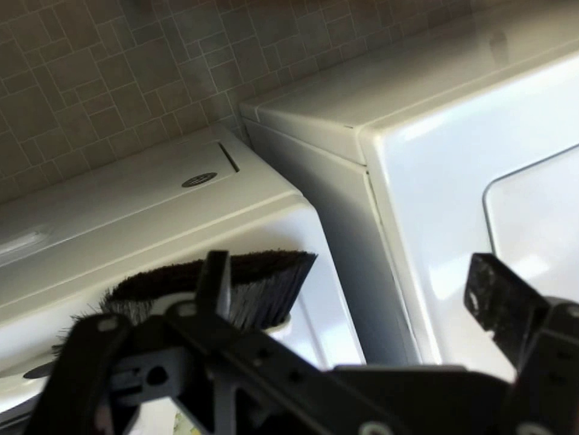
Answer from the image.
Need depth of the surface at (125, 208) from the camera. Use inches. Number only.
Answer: 22.8
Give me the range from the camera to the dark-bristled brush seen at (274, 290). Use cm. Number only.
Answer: 33.9
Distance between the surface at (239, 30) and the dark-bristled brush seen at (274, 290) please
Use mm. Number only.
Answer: 1036
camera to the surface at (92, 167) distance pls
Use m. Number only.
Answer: 1.204
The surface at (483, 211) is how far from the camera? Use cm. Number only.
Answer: 41.1
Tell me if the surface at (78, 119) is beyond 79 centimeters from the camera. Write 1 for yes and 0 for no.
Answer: 1
